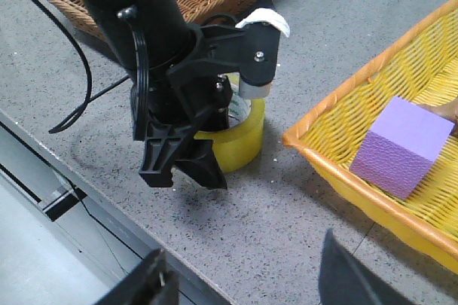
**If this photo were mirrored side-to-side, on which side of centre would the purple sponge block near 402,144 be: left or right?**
Left.

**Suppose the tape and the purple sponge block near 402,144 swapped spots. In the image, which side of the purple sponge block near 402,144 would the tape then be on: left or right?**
Right.

